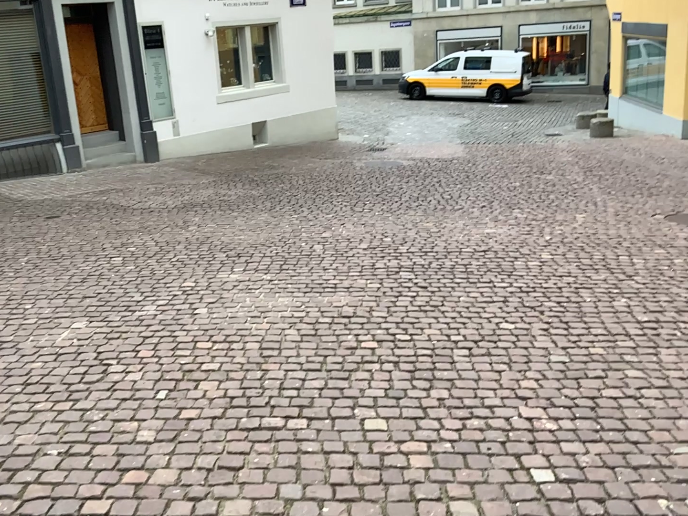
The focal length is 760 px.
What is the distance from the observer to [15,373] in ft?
12.9

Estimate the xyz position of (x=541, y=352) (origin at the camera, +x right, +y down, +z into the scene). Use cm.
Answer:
(106, 51, 414)

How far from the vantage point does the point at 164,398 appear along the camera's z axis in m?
3.57

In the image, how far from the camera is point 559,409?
3.44m

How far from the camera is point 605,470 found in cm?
291

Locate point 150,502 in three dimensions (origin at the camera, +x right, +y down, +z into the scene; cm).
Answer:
(-68, 86, 269)

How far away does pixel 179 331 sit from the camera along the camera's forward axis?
15.1 ft

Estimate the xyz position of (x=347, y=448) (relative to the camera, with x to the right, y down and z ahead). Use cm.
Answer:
(1, 77, 308)

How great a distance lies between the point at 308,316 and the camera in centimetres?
485

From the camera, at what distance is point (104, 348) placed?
4.28 metres

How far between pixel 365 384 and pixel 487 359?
729 mm

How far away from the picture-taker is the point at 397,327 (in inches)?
181

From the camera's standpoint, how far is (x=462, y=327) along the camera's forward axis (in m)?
4.57

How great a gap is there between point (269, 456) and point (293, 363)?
1029 millimetres
